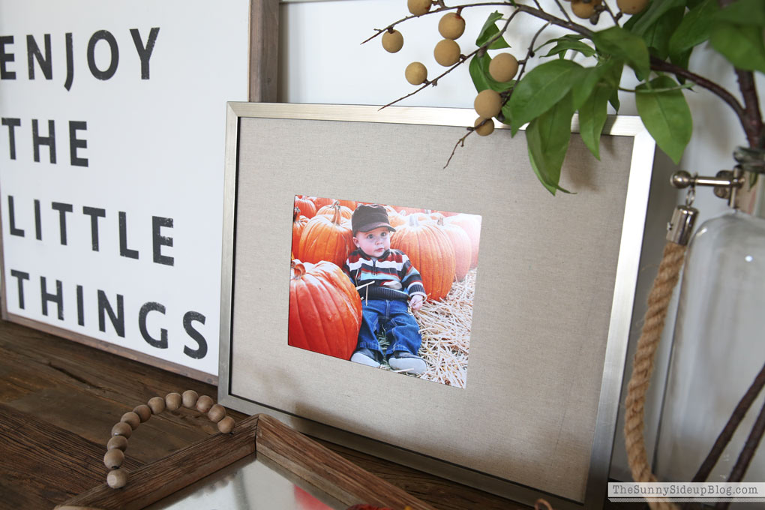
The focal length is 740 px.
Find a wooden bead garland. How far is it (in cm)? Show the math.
Pixel: (145, 415)
Edges: (103, 456), (211, 397)
Span in the image = √((211 − 103)² + (456 − 397)²) = 123 px
Actual span ≈ 14.2 cm
Distance = focal length × actual span ÷ span in the image = 740 × 14.2 ÷ 123 = 85.4 cm
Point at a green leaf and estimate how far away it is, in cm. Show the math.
Pixel: (550, 142)
Edges: (544, 187), (567, 94)
Span in the image = √((567 − 544)² + (187 − 94)²) = 96 px
Actual span ≈ 9.0 cm
Distance = focal length × actual span ÷ span in the image = 740 × 9.0 ÷ 96 = 69.4 cm
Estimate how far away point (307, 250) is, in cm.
95.9
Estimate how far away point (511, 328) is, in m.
0.837
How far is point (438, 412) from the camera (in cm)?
88.8
